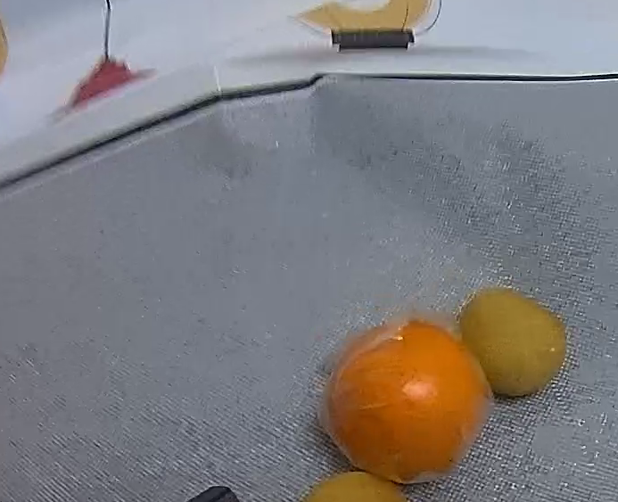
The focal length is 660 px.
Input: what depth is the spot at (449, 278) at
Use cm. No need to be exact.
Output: Roughly 19 cm.
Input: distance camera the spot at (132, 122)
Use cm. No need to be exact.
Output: The camera is 26 cm from the spot at (132, 122).
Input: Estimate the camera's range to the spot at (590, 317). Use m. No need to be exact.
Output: That's 0.16 m.
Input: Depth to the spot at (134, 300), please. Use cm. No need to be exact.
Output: 20 cm or so.
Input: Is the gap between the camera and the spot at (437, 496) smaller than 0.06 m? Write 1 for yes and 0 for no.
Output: 0
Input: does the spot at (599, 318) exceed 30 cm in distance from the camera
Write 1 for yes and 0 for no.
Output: 0
